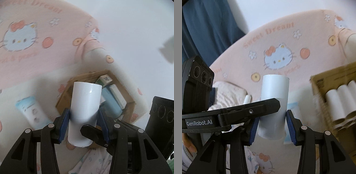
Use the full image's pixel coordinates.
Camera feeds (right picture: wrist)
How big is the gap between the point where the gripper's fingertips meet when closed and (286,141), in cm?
21.1

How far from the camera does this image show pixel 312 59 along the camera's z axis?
1.426ft

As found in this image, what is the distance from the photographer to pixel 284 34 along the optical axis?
0.42 meters

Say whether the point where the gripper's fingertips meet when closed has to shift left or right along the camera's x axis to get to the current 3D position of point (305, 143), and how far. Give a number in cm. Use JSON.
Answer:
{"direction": "right", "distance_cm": 2.3}

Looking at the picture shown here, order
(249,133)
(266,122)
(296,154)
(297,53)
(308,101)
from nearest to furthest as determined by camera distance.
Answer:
(249,133), (266,122), (296,154), (308,101), (297,53)

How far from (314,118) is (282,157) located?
7.50 inches

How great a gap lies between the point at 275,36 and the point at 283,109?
46.4cm

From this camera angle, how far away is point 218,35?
0.48 metres

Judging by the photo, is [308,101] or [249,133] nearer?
[249,133]

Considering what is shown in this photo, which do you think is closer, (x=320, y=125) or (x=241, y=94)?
(x=320, y=125)

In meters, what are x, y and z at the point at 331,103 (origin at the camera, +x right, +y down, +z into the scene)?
(0.193, 0.047, 0.196)

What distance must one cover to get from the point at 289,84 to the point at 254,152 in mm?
418

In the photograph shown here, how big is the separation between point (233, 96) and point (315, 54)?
2.051ft

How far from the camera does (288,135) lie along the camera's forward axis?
0.871ft

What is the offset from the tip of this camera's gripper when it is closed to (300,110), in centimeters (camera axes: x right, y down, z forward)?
(13.0, 6.1, 20.4)

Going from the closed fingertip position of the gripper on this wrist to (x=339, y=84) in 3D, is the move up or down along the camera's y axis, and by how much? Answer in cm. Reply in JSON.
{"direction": "up", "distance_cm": 5.5}

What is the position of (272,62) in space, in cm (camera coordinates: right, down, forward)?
(2.2, -15.3, 49.4)

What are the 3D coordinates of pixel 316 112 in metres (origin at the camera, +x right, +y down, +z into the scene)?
(0.193, 0.100, 0.283)

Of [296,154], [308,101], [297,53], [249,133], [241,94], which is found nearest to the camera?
[249,133]

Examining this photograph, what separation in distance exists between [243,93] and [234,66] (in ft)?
0.71

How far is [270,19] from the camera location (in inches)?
16.43

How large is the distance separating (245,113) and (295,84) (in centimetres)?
44.5

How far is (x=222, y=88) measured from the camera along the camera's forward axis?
57.1 cm

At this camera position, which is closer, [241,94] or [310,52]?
[310,52]

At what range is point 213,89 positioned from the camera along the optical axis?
1.807 feet

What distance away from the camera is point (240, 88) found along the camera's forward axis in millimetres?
620

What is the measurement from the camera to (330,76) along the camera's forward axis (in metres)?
0.21
